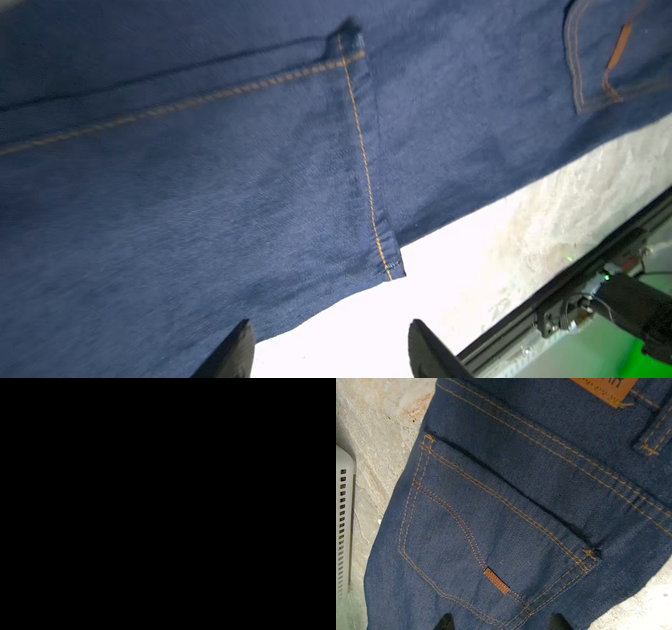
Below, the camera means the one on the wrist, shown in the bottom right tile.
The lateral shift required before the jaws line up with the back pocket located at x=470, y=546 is 26 mm left.
